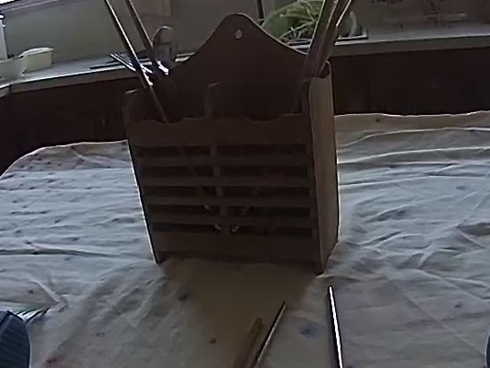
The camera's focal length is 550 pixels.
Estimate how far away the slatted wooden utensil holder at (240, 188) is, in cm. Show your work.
Actual span ≈ 19.0 cm
Edge pixels: (225, 19), (236, 259)
Span in the image = sqrt((236 - 225)^2 + (259 - 19)^2) = 240 px
Depth = focal length * actual span / span in the image = 550 * 19.0 / 240 = 43.5 cm
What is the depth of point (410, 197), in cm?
50.6
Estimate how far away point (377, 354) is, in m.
0.293
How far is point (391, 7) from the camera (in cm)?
170.9
